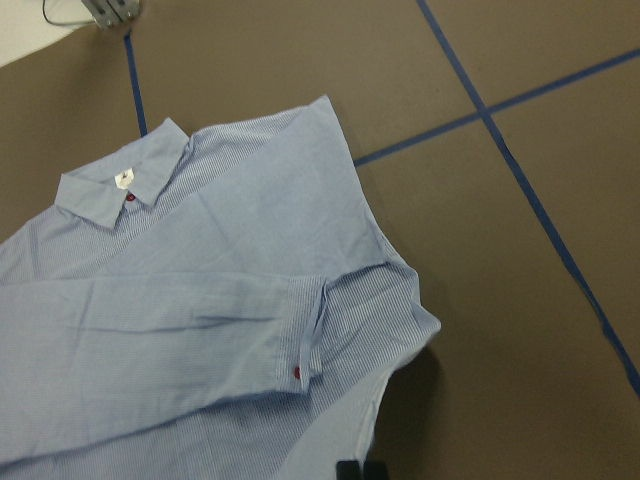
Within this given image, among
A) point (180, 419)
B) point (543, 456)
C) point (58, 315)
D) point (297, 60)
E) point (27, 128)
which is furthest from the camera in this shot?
point (27, 128)

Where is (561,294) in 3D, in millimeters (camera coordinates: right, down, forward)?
(224, 52, 431)

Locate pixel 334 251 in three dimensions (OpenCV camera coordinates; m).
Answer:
(0.014, 0.014, 0.492)

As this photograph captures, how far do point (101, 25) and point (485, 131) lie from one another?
0.575 m

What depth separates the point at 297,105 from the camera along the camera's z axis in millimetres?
576

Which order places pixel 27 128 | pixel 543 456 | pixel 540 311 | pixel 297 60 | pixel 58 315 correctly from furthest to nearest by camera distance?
pixel 27 128 > pixel 297 60 > pixel 58 315 > pixel 540 311 > pixel 543 456

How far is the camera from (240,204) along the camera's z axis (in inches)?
21.06

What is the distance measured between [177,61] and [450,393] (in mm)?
552

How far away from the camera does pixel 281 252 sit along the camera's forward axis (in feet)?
1.652

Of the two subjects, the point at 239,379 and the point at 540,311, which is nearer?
the point at 540,311

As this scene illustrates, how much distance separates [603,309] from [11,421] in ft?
1.983

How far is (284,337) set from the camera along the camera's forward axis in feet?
1.531

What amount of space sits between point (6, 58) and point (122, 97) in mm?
453

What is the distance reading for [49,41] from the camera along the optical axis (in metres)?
0.891

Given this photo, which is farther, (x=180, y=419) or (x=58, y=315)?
(x=58, y=315)

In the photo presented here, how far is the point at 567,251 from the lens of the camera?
0.443 metres

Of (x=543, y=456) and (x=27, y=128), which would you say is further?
(x=27, y=128)

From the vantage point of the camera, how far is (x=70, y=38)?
2.337ft

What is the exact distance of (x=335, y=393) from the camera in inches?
17.19

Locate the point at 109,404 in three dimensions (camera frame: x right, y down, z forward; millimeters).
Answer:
(-219, 172, 478)

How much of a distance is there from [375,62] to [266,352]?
0.372m

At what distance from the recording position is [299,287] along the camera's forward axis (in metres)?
0.484

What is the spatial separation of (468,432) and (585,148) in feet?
1.013
